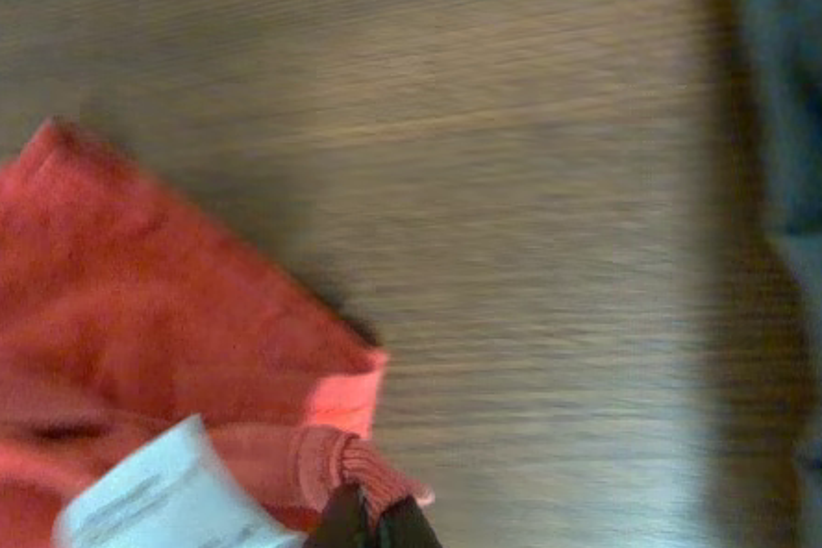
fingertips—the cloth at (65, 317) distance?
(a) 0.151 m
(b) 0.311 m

a

